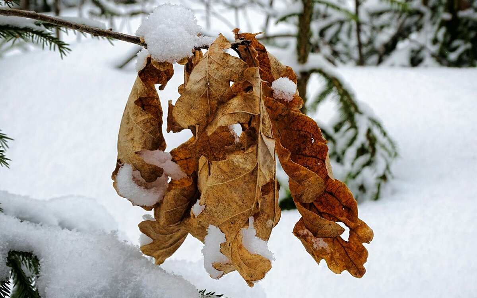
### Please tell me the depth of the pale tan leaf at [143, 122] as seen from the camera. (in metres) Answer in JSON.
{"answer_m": 0.237}

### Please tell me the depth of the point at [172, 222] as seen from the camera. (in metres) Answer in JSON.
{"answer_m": 0.246}

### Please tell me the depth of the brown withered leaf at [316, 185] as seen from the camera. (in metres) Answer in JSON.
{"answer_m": 0.226}

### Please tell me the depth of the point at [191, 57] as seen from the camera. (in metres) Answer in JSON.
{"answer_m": 0.235}

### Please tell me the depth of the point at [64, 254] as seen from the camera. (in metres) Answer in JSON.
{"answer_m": 0.251}

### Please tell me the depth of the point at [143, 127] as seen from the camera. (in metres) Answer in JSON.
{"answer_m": 0.237}

